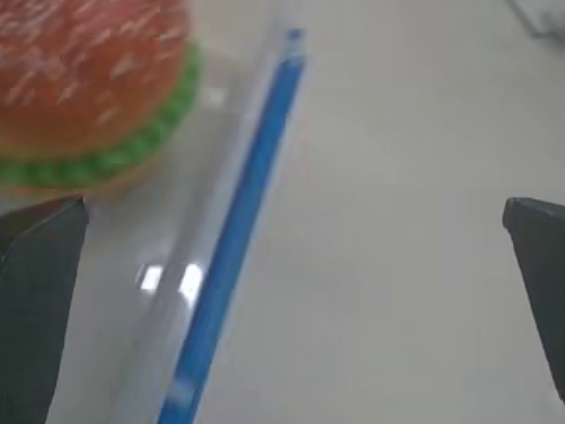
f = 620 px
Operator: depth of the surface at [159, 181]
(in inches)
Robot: 8.2 inches
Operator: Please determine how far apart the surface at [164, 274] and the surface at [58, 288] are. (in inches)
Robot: 4.2 inches
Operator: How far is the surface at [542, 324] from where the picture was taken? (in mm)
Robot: 93 millimeters
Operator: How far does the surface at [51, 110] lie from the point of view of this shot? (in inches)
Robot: 6.3 inches
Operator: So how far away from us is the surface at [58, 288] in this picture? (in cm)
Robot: 8.7 centimeters
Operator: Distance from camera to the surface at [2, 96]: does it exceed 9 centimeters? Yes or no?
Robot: Yes
